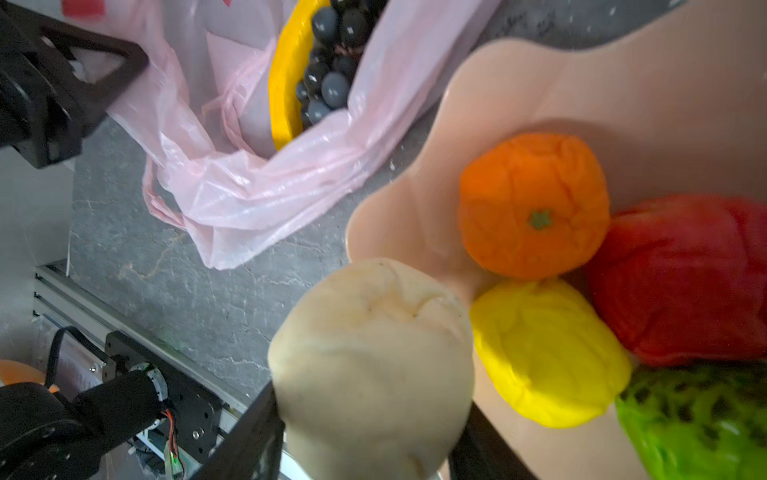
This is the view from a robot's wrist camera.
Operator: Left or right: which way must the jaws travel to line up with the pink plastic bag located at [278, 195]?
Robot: Should be left.
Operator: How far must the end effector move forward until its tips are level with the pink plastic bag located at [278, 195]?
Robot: 4.4 inches or so.
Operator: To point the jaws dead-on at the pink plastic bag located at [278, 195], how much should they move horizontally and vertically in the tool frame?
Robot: It's 2.3 inches to the left and 1.2 inches up.
